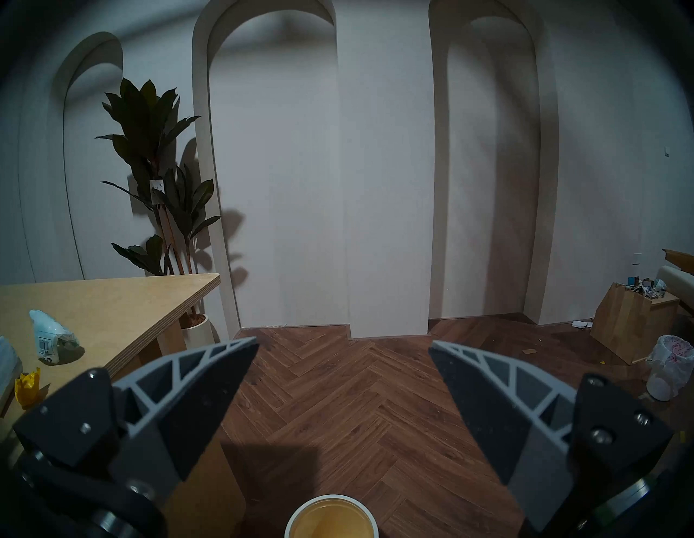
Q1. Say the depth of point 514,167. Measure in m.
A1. 1.56 metres

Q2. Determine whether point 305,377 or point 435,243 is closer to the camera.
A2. point 305,377

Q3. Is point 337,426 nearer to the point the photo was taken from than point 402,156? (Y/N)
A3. Y

